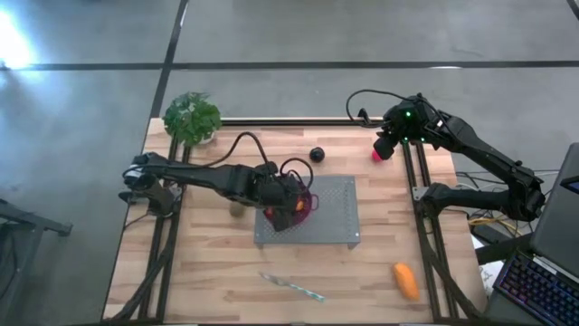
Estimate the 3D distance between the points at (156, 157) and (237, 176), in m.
0.19
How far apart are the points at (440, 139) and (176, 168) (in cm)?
61.5
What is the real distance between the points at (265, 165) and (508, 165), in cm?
57.8
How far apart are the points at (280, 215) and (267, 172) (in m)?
0.12
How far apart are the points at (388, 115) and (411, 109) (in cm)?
8.8
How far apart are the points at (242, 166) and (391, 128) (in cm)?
43.2
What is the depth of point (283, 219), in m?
0.73
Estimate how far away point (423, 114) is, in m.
0.72
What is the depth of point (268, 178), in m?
0.77
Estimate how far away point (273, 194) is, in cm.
62.0
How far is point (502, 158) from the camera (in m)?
0.66
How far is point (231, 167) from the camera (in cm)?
61.4
